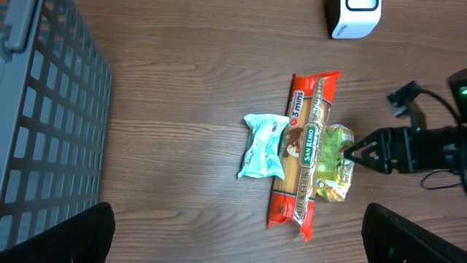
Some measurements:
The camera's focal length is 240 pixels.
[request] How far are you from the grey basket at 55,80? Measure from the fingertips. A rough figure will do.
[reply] The distance separating the grey basket at 55,80 from the fingertips is 27 centimeters.
